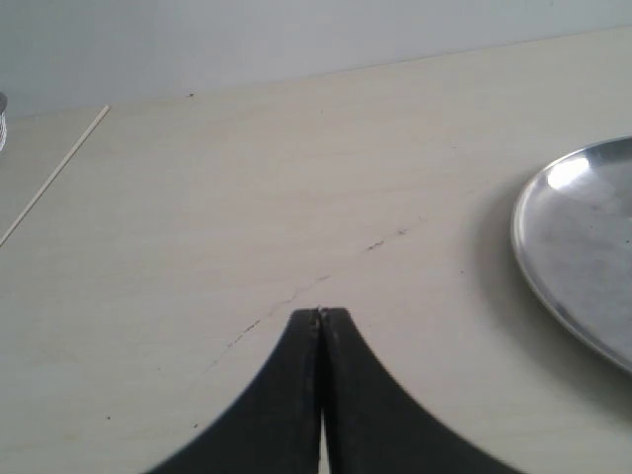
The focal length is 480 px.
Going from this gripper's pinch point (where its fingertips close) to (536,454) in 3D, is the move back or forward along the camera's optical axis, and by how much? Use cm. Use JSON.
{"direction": "forward", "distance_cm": 12.2}

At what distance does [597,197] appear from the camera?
36.6 cm

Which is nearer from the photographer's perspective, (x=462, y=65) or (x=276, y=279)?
(x=276, y=279)

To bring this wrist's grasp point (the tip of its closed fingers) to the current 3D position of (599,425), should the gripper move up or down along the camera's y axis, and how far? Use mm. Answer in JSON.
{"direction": "down", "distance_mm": 74}

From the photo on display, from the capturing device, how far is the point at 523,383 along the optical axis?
27.2 centimetres

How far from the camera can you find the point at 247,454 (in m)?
0.062

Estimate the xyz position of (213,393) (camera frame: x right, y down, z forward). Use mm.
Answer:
(-62, 110, 302)

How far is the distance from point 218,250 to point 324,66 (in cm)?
35.0

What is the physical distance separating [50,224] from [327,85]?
362 mm

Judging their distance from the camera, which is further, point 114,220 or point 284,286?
point 114,220

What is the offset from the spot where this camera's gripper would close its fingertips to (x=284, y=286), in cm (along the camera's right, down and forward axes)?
(-2.4, 2.2, 24.3)

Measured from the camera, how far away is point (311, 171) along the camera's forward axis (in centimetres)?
48.1

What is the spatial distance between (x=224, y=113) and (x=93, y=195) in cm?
19.2

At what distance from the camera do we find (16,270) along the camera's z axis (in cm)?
44.0

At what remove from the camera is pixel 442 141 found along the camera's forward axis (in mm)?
479

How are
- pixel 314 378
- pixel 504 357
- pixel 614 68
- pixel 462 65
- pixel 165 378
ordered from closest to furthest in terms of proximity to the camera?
1. pixel 314 378
2. pixel 504 357
3. pixel 165 378
4. pixel 614 68
5. pixel 462 65

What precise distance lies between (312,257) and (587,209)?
8.07 inches

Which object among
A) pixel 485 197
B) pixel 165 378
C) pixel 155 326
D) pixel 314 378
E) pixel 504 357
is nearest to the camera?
pixel 314 378

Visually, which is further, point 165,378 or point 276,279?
point 276,279

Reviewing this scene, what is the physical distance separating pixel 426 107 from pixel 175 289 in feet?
1.095

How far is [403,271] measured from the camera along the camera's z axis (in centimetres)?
35.4

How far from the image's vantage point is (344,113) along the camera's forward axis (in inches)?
22.28

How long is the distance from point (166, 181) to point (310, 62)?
0.266 metres

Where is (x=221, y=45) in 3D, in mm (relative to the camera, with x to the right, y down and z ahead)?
(-121, -222, 640)

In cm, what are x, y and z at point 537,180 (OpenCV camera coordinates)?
(17.0, -2.7, 37.2)

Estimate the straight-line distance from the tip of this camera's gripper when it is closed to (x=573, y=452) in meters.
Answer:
0.193

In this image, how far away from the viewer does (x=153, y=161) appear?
0.554 m
